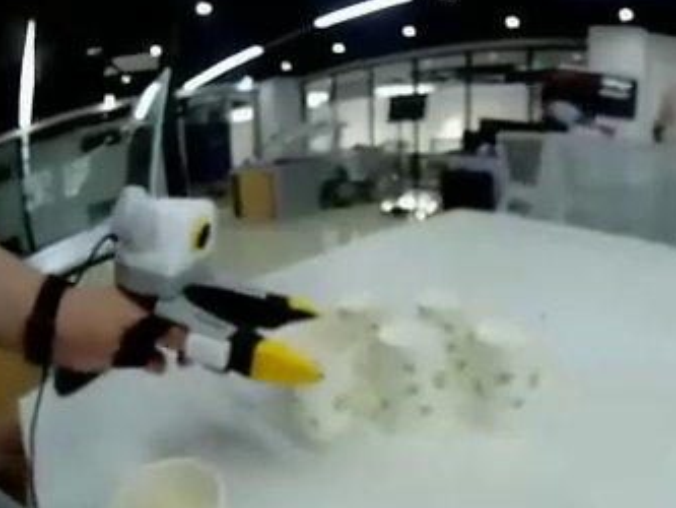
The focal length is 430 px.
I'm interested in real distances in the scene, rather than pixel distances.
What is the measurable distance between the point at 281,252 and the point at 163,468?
390.5 cm

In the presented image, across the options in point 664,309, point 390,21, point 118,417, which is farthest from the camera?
point 390,21

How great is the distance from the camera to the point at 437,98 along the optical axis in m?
5.518

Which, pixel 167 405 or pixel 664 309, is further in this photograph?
pixel 664 309

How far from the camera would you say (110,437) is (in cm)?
38.3

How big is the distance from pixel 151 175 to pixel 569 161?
1.001 m

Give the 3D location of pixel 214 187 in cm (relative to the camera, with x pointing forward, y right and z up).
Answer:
(584.7, -175.1, 96.8)

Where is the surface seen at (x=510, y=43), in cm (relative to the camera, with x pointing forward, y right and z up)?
(493.1, 202.0, 291.4)

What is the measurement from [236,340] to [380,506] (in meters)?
0.151

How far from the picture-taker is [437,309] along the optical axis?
0.376 meters

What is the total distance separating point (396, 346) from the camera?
320mm

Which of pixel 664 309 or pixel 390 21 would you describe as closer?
pixel 664 309

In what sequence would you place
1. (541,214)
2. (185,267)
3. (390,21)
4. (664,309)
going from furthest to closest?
(390,21) > (541,214) > (664,309) > (185,267)

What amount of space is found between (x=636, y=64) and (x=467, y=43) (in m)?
2.230

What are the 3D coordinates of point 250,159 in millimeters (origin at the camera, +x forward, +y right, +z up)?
(5841, -1244, 1331)

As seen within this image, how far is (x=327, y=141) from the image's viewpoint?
5.763 m

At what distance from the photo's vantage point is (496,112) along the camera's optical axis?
17.211 feet

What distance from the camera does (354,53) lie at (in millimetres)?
5757

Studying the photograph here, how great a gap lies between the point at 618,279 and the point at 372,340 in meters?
0.537

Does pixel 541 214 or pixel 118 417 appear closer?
pixel 118 417

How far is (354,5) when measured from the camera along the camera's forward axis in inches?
170.90

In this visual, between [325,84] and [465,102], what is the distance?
1956 millimetres

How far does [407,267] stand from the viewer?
0.767 m
